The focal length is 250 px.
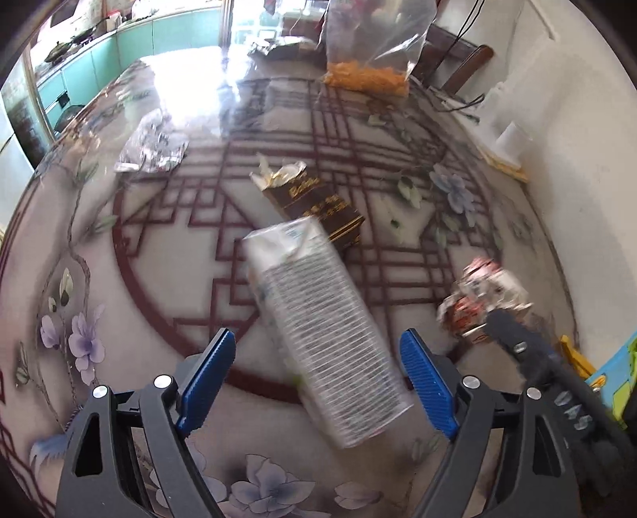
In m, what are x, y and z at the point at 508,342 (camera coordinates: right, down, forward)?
(0.101, 0.039, 0.097)

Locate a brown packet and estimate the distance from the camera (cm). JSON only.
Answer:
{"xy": [319, 203], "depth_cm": 16.4}

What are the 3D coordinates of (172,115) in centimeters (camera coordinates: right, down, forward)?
(-18.2, -19.0, 21.9)

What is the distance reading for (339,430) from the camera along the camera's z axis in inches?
3.42

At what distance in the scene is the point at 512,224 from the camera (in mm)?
273

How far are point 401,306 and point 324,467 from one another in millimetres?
129

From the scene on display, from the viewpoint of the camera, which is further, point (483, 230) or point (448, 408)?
point (483, 230)

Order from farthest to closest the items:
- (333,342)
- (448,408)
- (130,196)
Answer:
(130,196) > (333,342) > (448,408)

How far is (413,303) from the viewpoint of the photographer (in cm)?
18.1

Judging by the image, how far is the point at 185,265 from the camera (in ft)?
0.506

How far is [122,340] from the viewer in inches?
4.78

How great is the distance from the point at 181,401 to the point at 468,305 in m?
0.164

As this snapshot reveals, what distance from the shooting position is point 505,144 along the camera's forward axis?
34.4cm

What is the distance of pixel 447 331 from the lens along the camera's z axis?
177 mm

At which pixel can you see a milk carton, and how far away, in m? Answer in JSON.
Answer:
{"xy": [319, 327], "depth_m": 0.104}

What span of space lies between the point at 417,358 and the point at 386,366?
0.018 metres

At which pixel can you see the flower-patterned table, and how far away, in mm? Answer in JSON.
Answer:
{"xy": [119, 279], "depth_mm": 137}

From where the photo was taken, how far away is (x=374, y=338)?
109 mm

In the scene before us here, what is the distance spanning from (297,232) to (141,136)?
181mm

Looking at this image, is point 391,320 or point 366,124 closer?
point 391,320
